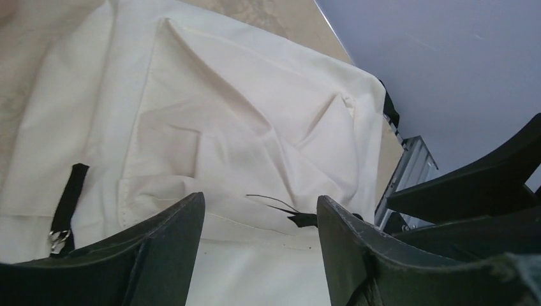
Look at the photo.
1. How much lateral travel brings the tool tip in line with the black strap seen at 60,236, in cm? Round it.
13 cm left to line up with the black strap seen at 60,236.
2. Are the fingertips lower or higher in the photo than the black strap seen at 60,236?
In the photo, the fingertips appear higher than the black strap seen at 60,236.
